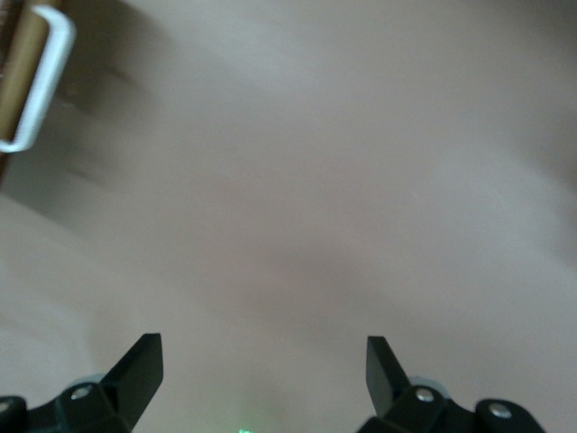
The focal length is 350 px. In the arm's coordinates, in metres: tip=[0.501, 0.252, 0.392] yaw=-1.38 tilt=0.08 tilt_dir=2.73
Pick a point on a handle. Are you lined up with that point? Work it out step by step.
Handle: at (60, 27)
Going straight down, the gripper lands at: (293, 208)
Error right in the picture: about -0.251 m
Error up in the picture: about 0.228 m
Picture right, in the arm's axes = (cos(yaw), sin(yaw)) = (cos(-1.38), sin(-1.38)) = (0.190, -0.982)
Picture up, in the arm's axes = (-sin(yaw), cos(yaw)) = (0.982, 0.190)
Move = error right * picture right + error up * picture up = -0.251 * (0.190, -0.982) + 0.228 * (0.982, 0.190) = (0.176, 0.290) m
New position = tip + move = (0.501, 0.252) + (0.176, 0.290) = (0.677, 0.542) m
Distance to move = sqrt(0.176^2 + 0.290^2) = 0.339 m
Lined up (within 0.02 m)? 0.339 >= 0.02, so no
